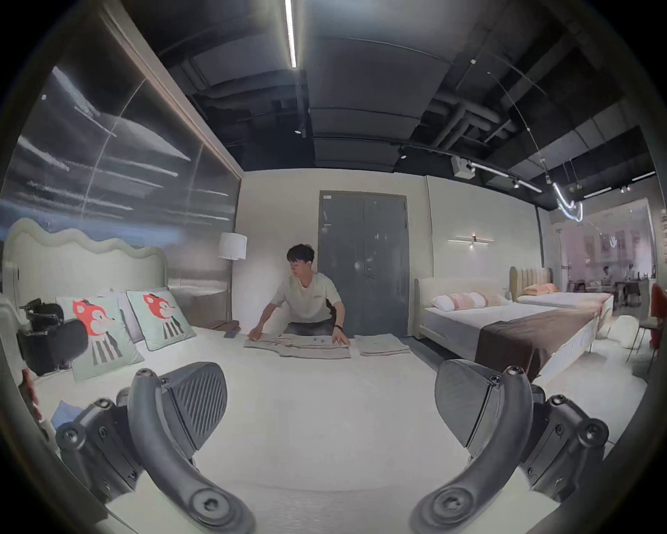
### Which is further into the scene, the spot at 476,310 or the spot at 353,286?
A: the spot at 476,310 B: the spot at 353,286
B

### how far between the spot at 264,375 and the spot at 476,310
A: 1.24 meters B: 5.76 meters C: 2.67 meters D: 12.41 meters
C

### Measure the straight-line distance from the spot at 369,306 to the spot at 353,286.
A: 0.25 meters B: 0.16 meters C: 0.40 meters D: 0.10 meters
C

